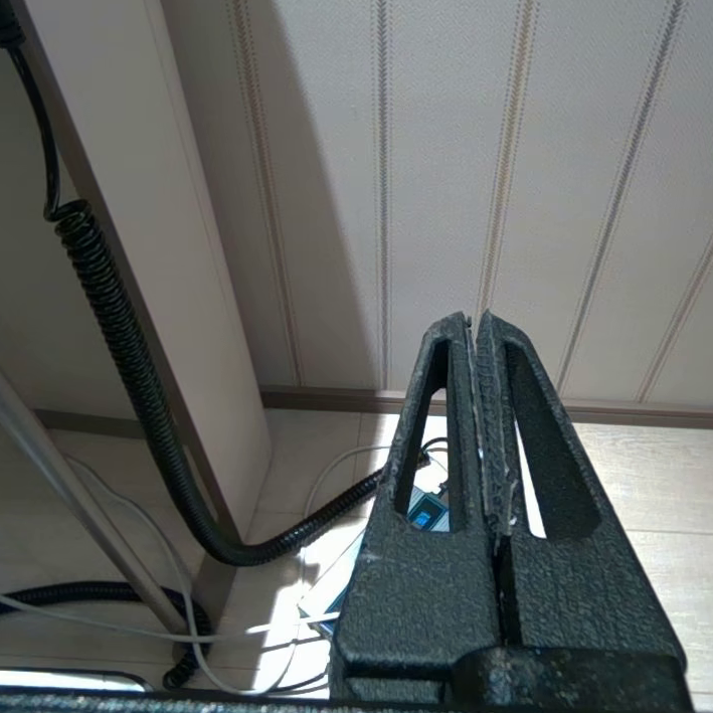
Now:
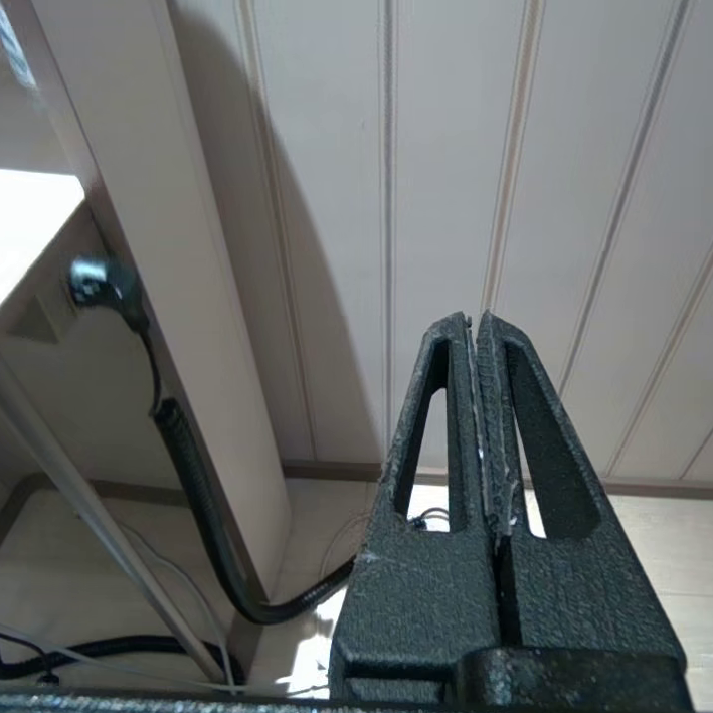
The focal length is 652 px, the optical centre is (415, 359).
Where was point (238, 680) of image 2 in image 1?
[203, 630]
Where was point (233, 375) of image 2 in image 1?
[188, 230]
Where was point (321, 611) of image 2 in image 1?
[304, 555]
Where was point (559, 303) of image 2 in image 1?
[594, 151]
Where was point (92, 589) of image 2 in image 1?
[34, 530]
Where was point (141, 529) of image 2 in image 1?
[96, 465]
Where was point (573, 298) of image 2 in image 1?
[612, 143]
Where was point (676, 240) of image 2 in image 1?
out of view
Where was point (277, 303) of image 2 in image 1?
[247, 160]
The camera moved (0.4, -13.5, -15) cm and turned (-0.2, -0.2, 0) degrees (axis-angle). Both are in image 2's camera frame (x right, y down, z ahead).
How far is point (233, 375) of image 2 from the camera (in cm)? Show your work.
Match in image 1: (188, 230)
Lens distortion: small
Without the rotation = (188, 230) rotated by (0.2, 0.2, 0) degrees = (190, 228)
Shift in y = 228 - 375 = -147 px
Pixels from centre = 228 - 359 = -131 px
Depth = (focal length × move down - pixels from centre × move ahead) / shift = (652 × (-13.5) - (-131) × (-15)) / (-147) = (-8802 - 1965) / (-147) = -10767 / (-147) = 73.2 cm
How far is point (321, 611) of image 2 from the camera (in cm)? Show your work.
Match in image 1: (304, 555)
Lens distortion: small
Without the rotation = (304, 555) rotated by (0.2, 0.2, 0) degrees = (306, 552)
Shift in y = 552 - 611 = -59 px
Pixels from centre = 552 - 359 = 193 px
Depth = (focal length × move down - pixels from centre × move ahead) / shift = (652 × (-13.5) - 193 × (-15)) / (-59) = (-8802 - (-2895)) / (-59) = -5907 / (-59) = 100.1 cm
